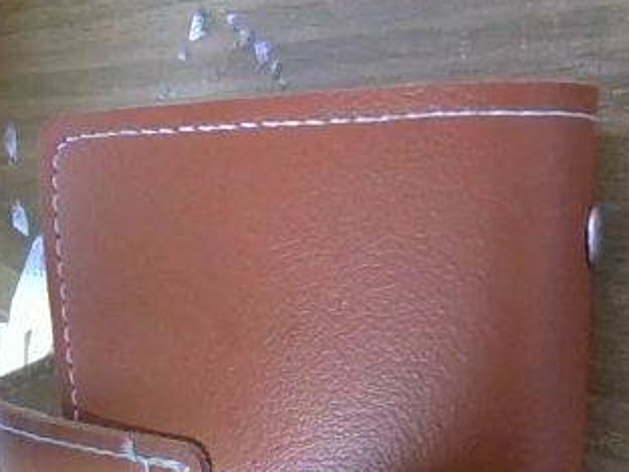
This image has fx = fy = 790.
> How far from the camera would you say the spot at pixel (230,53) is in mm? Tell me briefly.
Approximately 145 millimetres.
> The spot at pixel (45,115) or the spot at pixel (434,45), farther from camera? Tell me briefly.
Farther: the spot at pixel (45,115)
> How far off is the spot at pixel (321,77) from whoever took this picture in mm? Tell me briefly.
The camera is 128 millimetres from the spot at pixel (321,77).
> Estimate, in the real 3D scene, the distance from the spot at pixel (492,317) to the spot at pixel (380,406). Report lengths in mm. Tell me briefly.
Roughly 16 millimetres in a straight line.
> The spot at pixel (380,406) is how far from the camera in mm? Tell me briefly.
Roughly 85 millimetres.
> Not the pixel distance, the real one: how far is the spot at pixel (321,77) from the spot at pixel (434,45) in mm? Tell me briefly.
roughly 23 millimetres
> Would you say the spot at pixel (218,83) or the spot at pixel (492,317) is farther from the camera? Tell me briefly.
The spot at pixel (218,83) is the farther one.
